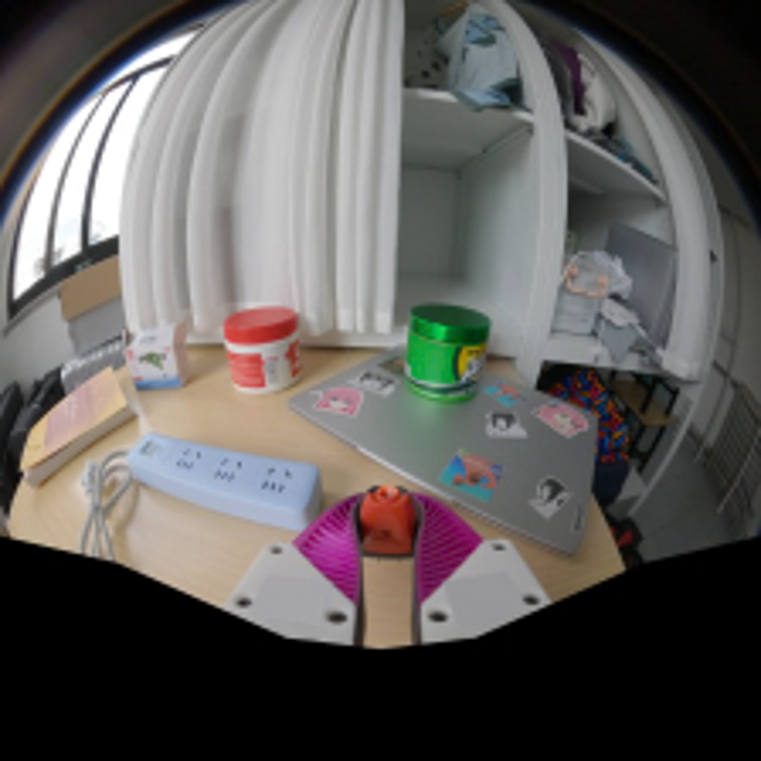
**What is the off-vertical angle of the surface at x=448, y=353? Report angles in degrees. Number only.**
0

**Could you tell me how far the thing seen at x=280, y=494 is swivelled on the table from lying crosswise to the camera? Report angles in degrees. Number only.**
4

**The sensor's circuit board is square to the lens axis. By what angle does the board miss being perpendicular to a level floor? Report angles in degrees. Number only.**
29

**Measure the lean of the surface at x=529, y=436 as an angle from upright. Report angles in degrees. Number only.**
89

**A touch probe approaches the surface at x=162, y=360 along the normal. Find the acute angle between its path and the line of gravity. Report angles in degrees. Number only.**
87

